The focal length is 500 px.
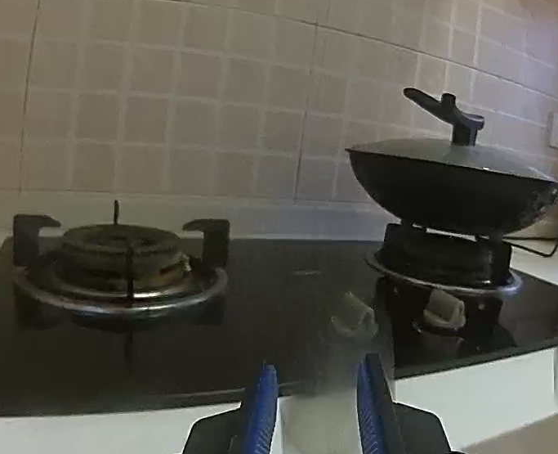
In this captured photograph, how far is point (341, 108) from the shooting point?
2.832 ft

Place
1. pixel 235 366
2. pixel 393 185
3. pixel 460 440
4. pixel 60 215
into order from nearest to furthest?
pixel 460 440 → pixel 235 366 → pixel 393 185 → pixel 60 215

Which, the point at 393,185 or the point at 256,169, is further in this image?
the point at 256,169

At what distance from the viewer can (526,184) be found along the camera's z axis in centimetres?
51.5

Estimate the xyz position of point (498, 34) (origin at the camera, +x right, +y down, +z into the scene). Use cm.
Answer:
(47.3, -42.8, 96.9)

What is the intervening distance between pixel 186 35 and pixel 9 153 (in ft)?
1.061

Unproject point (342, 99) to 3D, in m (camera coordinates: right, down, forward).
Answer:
(0.110, -0.225, 0.861)

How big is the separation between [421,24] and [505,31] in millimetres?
242

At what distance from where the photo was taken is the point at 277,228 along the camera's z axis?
0.846 meters

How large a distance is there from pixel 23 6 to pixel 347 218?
653mm

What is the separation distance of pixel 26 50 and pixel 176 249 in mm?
420

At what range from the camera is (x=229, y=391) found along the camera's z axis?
0.309 meters

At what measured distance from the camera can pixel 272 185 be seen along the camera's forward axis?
0.845 metres

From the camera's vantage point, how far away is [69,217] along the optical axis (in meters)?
0.723

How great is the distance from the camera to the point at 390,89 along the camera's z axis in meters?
0.896

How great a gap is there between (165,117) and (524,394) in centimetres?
62.7

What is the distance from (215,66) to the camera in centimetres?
76.4

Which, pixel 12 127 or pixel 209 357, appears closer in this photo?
pixel 209 357

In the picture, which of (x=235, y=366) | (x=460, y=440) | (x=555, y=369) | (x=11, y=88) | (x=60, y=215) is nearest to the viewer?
(x=460, y=440)

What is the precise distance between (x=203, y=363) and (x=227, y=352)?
2.7 centimetres

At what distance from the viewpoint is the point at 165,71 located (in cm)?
73.6

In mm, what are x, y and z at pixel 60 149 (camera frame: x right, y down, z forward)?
(-328, -118, 698)

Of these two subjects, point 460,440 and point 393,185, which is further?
point 393,185
